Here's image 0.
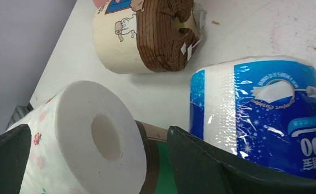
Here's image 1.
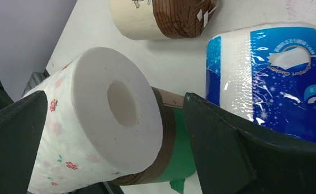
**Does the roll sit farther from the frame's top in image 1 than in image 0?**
No.

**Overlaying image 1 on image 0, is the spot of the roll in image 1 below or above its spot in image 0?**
Above.

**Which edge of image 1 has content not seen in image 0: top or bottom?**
Bottom.

